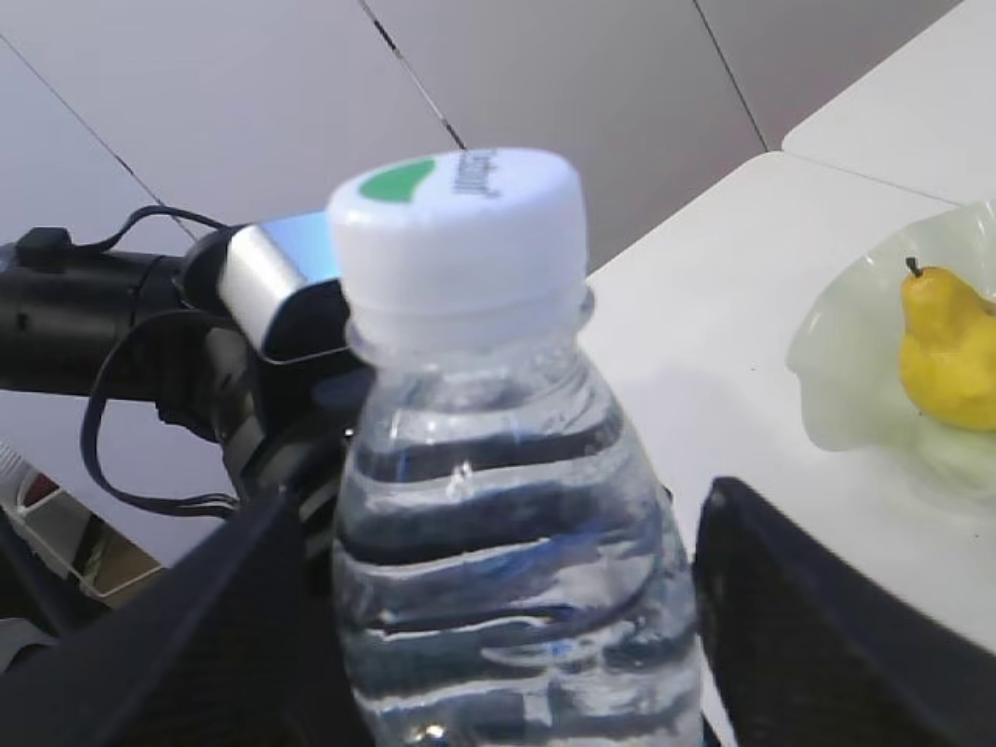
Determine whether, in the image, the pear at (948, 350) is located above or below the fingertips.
above
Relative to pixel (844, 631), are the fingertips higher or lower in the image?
higher
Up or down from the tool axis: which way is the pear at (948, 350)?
down
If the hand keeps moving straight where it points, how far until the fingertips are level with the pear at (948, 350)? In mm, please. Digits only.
259
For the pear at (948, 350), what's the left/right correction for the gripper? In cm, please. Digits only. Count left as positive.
-24.3
